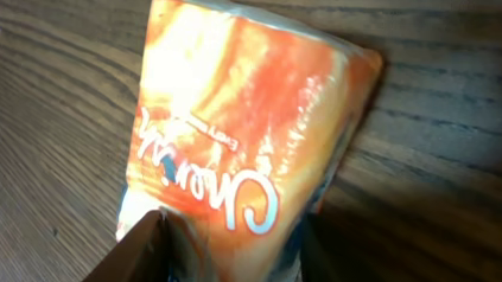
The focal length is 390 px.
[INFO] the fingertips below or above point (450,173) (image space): below
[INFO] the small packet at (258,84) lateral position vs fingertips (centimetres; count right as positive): +0.3
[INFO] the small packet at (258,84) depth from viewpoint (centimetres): 7.7
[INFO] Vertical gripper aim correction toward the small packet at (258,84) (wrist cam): up
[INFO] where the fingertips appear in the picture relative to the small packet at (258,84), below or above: below
